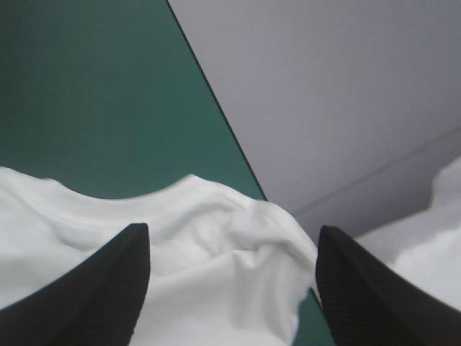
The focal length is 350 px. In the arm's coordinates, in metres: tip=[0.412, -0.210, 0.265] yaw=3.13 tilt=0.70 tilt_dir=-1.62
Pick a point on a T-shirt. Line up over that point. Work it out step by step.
T-shirt: at (217, 289)
Where the gripper would land: (220, 268)
Offset right in the picture ~ -0.002 m
Offset up in the picture ~ -0.016 m
Picture right, in the arm's axes = (cos(yaw), sin(yaw)) = (cos(3.13), sin(3.13)) = (-1.000, 0.012)
Picture up, in the arm's axes = (-sin(yaw), cos(yaw)) = (-0.012, -1.000)
Move = offset right * picture right + offset up * picture up = -0.002 * (-1.000, 0.012) + (-0.016) * (-0.012, -1.000) = (0.002, 0.016) m
Target = tip + move = (0.412, -0.210) + (0.002, 0.016) = (0.414, -0.194) m
Length of the move = sqrt(0.002**2 + 0.016**2) = 0.016 m
Lined up to begin with (within 0.02 m)? 0.016 < 0.02, so yes
